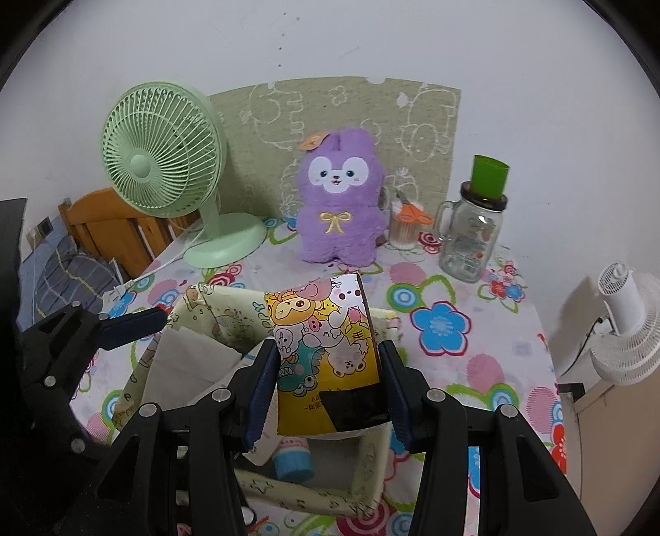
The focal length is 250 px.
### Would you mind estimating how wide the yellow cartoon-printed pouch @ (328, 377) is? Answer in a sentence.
It measures about 4.2 cm.

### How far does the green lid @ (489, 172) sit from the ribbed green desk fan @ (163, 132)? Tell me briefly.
Around 40.9 cm.

